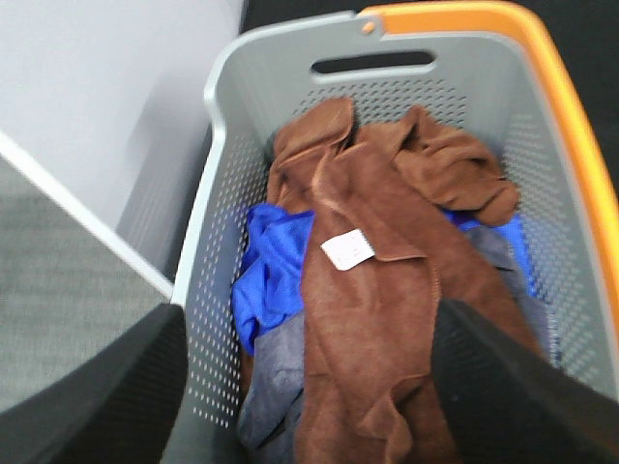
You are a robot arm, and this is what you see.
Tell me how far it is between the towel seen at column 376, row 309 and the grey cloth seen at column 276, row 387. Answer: around 3.8 inches
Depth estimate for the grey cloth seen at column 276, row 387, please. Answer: around 14.4 inches
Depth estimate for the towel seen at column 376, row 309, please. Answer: around 14.1 inches
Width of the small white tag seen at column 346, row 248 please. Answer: around 1.3 inches
